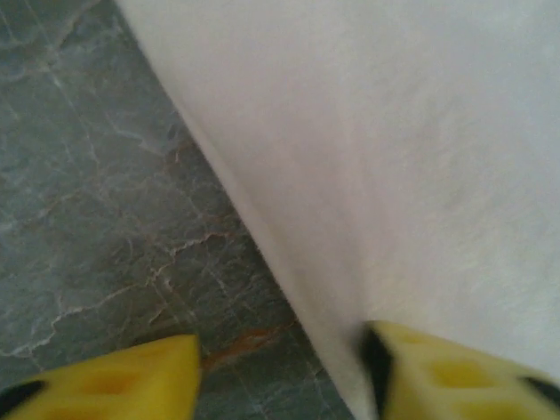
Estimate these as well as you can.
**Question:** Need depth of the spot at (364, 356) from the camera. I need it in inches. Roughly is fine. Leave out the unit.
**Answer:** 4

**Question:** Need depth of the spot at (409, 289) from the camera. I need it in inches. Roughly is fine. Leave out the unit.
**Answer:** 4

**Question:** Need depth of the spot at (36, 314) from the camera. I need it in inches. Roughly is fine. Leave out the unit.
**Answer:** 3

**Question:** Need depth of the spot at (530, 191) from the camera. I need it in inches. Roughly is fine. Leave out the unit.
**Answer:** 4

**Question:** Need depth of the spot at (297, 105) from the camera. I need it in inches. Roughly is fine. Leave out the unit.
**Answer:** 3

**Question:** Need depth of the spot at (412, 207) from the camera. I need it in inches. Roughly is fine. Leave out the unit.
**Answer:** 4

